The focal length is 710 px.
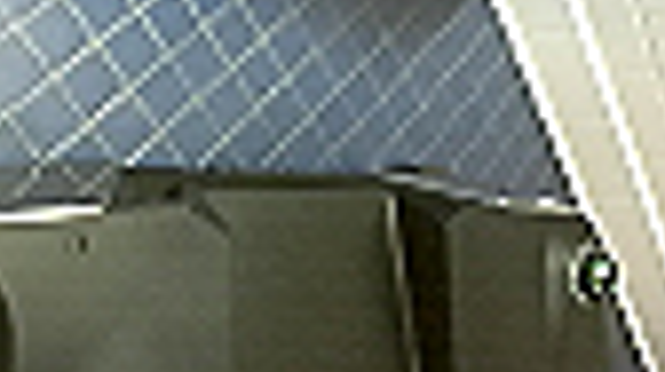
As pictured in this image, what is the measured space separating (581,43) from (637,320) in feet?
1.812

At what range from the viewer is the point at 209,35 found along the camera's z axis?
694 millimetres

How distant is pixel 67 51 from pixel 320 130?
0.296 meters

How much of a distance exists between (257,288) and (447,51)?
0.543 meters

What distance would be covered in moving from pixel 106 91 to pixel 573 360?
1.572ft

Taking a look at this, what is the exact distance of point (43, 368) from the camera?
0.337 m

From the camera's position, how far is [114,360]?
0.364 m

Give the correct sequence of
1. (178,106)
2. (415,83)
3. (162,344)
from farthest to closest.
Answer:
(415,83) > (178,106) > (162,344)

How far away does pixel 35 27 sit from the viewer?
0.581 metres

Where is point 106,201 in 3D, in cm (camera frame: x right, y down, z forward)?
(-12.5, 0.9, 38.7)

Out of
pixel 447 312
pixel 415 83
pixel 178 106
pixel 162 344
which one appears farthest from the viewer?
pixel 415 83

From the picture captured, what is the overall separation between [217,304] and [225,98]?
33.0 cm

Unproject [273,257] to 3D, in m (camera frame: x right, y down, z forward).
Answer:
(-0.043, 0.051, 0.507)

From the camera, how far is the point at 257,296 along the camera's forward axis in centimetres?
49.1

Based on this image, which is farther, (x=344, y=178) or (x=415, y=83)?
(x=415, y=83)

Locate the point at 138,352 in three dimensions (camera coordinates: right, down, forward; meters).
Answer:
(-0.104, 0.089, 0.375)

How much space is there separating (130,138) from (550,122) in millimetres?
683

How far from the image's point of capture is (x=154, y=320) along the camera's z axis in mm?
385

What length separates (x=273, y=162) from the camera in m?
0.754

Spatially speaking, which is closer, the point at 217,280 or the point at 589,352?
the point at 217,280

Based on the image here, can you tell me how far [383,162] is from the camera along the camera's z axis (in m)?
0.863

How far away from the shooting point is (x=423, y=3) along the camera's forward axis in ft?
2.943

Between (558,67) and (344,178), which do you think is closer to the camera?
(344,178)
